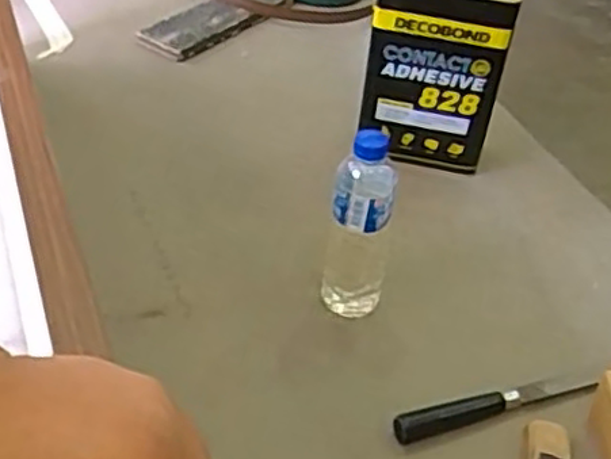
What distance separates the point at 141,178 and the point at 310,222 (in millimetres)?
217

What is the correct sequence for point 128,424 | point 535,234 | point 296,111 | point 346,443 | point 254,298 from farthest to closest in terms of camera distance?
1. point 296,111
2. point 535,234
3. point 254,298
4. point 346,443
5. point 128,424

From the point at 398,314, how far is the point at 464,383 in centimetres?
11.0

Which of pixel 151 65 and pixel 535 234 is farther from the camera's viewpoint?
pixel 151 65

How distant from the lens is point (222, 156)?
1057 mm

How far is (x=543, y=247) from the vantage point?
94.3 cm

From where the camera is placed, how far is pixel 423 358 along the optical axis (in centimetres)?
79.4

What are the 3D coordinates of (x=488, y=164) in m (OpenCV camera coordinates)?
(0.240, -0.085, 1.068)

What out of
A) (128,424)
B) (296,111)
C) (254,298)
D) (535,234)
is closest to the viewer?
(128,424)

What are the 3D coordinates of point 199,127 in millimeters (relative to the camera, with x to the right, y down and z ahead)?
(-142, -137, 1106)

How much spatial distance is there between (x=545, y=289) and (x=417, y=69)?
0.970 feet

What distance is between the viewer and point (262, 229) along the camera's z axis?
0.924 meters

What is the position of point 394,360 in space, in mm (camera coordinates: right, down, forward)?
(86, 126, 790)

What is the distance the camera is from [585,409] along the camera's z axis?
771 mm

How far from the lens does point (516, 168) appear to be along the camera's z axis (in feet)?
3.494

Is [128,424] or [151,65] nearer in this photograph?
[128,424]

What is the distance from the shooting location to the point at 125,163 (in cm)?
101.5

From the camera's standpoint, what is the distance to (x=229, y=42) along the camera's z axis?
1.225 meters

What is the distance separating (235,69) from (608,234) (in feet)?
1.866

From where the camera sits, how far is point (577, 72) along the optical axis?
47.74 inches

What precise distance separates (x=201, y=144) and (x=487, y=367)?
49.1cm

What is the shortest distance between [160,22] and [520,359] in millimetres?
760
